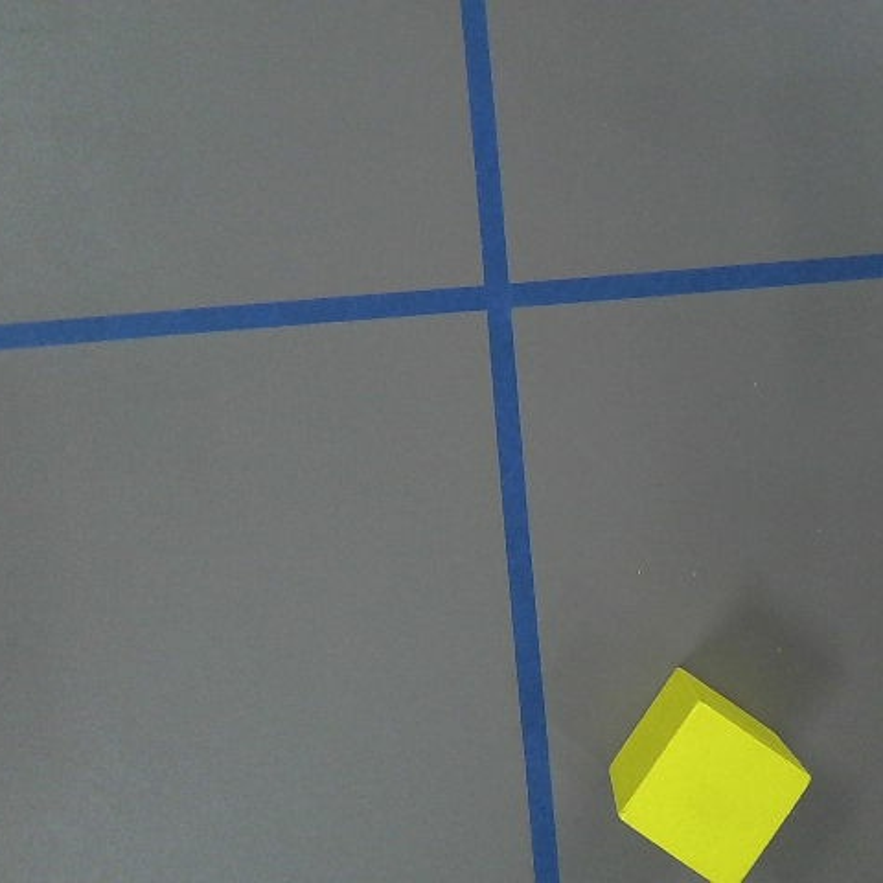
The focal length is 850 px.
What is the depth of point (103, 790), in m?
0.343
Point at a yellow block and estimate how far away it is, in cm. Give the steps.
Location: (707, 782)
Opposite edges: (634, 731), (775, 830)
Apparent size = √((775 − 634)² + (830 − 731)²) = 172 px
Physical size ≈ 6.4 cm
Distance = focal length × physical size / apparent size = 850 × 6.4 / 172 = 31.6 cm
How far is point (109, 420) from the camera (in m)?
0.342
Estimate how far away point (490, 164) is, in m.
0.345
